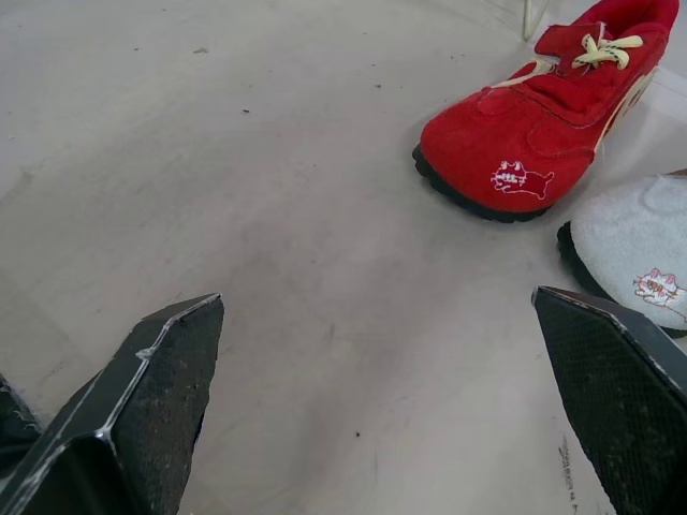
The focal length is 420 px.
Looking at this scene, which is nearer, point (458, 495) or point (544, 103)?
point (458, 495)

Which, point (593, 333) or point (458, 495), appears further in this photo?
point (458, 495)

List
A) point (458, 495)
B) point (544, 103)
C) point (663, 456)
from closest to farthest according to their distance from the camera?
point (663, 456) < point (458, 495) < point (544, 103)

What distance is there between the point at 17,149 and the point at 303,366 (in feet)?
0.575

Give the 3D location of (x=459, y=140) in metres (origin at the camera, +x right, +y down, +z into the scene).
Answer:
(0.055, -0.056, 0.196)

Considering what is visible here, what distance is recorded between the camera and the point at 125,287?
0.557ft

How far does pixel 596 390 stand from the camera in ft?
0.251

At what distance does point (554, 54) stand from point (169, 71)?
214 mm

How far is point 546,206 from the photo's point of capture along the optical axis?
20.0cm

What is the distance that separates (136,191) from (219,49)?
0.387 ft

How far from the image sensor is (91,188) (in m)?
0.194

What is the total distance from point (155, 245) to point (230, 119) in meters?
0.085

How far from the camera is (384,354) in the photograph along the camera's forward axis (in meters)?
0.165

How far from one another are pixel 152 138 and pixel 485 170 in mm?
165

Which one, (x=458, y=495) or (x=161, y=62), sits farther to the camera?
(x=161, y=62)

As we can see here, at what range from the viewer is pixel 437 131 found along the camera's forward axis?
0.667 ft

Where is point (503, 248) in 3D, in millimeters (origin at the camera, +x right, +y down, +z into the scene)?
(76, -5, 197)

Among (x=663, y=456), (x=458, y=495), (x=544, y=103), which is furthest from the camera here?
(x=544, y=103)

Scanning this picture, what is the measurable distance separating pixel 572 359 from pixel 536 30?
0.987 ft

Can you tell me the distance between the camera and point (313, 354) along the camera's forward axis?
0.533 ft

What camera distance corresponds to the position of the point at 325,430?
0.485ft

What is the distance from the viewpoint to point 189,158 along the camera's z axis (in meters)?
0.209

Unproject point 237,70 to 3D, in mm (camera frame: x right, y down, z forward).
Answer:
(-62, -113, 249)
